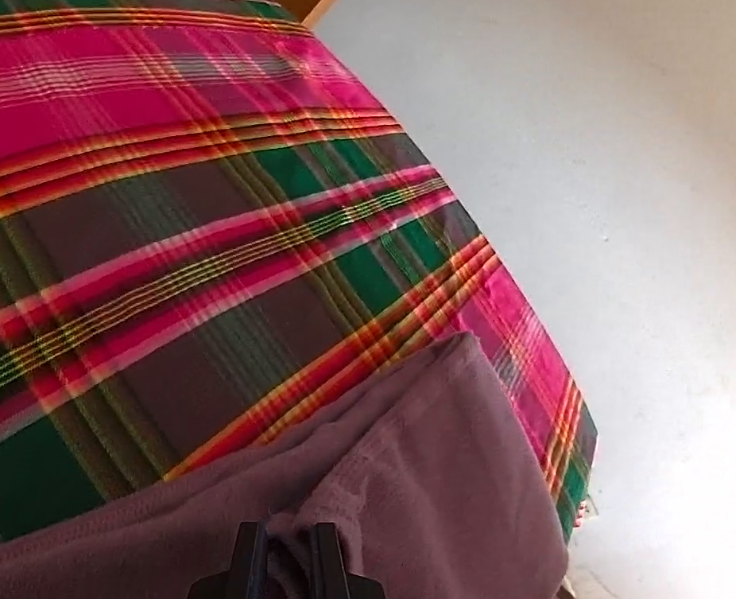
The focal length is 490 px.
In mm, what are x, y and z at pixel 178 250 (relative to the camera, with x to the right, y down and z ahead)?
(-76, -22, 190)

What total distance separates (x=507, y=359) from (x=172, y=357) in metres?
0.24

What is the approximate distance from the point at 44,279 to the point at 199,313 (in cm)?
6.1

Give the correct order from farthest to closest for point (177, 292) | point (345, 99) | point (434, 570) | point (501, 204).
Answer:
point (501, 204), point (345, 99), point (177, 292), point (434, 570)

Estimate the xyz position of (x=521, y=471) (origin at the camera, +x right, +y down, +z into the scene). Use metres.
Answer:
(0.074, 0.077, 0.215)

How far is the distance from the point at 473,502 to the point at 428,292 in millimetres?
144

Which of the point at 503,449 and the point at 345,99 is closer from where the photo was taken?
the point at 503,449

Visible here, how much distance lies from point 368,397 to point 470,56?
43.14 inches

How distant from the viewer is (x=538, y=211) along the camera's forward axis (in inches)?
43.74

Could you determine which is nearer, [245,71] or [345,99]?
[245,71]

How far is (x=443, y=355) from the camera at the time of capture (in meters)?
0.22

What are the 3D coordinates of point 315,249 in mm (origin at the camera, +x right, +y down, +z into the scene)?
(-26, -26, 250)

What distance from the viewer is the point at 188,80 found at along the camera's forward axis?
26.3 centimetres

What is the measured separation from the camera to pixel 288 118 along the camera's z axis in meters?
0.31

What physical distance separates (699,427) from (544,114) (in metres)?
0.84

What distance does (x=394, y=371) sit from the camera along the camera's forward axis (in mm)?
215

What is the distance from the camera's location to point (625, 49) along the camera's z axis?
87.6 centimetres

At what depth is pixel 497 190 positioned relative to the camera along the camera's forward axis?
1146mm

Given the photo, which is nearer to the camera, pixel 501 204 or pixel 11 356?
pixel 11 356

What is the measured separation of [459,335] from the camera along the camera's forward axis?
0.769 feet

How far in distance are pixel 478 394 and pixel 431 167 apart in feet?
0.86

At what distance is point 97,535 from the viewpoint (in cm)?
9.9

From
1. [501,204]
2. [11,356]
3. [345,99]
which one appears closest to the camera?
[11,356]
